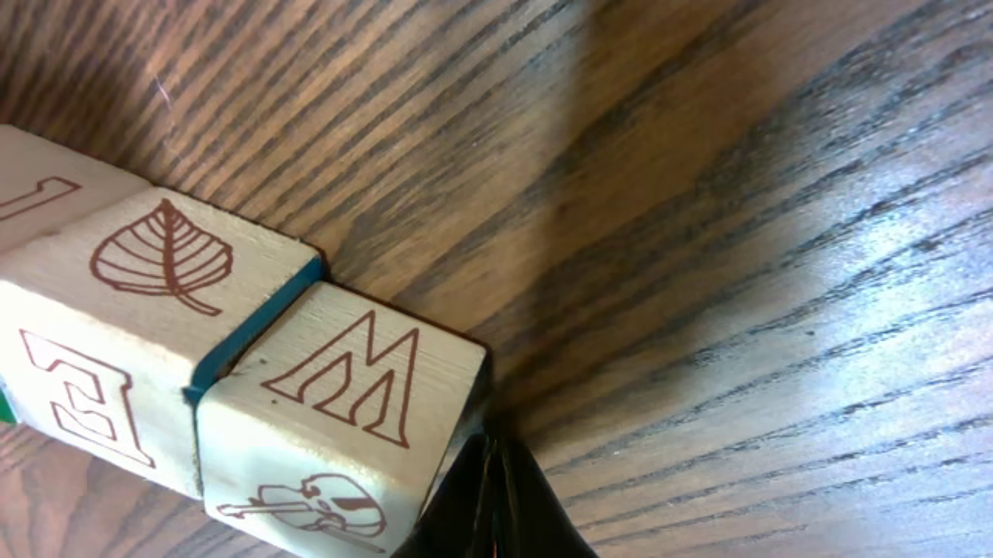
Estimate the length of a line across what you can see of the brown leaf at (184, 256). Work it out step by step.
Real size ≈ 1.7 cm
Endpoints: (110, 235), (229, 269)
Size in the image = √((229 - 110)² + (269 - 235)²) = 124 px
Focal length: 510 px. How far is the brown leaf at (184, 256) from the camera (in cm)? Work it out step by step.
Depth = focal length × real size / size in the image = 510 × 1.7 / 124 = 7.0 cm
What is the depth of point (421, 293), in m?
0.081
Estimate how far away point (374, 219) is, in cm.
7.6
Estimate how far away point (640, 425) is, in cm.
8.5
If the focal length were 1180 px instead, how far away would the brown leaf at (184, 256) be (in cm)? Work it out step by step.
Depth = focal length × real size / size in the image = 1180 × 1.7 / 124 = 16.2 cm
